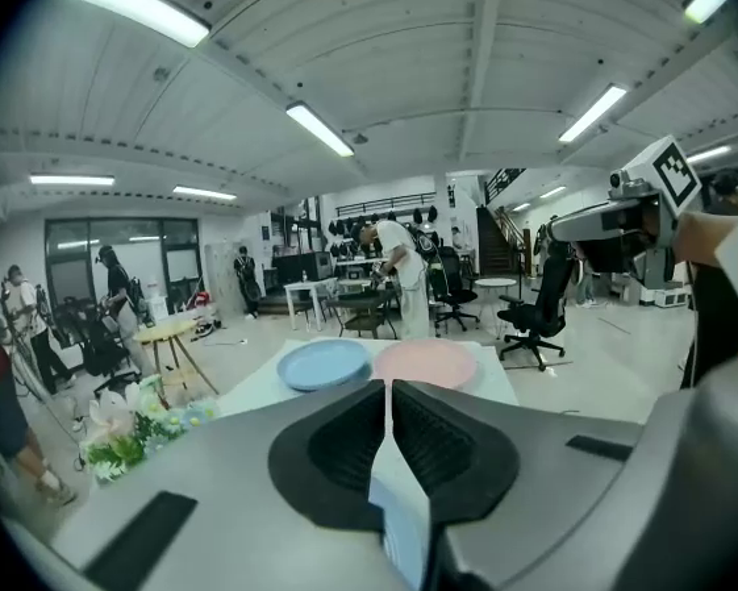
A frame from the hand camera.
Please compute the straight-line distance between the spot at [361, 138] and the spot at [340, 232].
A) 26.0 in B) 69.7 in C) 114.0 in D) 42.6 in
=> B
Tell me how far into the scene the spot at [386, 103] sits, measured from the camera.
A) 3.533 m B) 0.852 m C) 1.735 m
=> C
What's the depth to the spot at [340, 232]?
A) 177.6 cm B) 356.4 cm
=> B
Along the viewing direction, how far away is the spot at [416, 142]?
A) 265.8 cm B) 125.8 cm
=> A
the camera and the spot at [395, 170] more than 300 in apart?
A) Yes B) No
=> B
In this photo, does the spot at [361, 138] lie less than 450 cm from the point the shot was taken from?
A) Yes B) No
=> A
